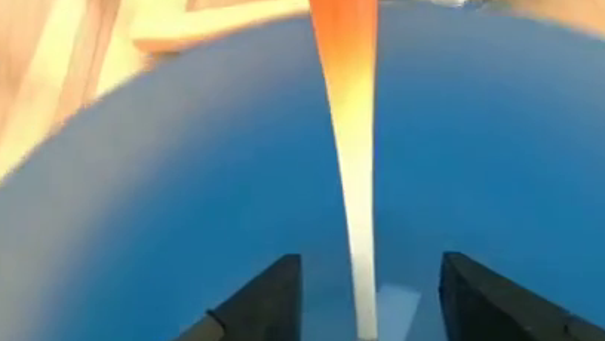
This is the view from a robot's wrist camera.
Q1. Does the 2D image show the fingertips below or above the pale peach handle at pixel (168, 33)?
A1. In the 2D image, the fingertips are below the pale peach handle at pixel (168, 33).

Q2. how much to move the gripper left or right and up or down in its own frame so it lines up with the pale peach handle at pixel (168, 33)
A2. Move the gripper 3.5 in to the left and 1.8 in up.

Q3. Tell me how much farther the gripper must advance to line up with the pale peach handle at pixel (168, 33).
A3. About 6.1 in, forward only.

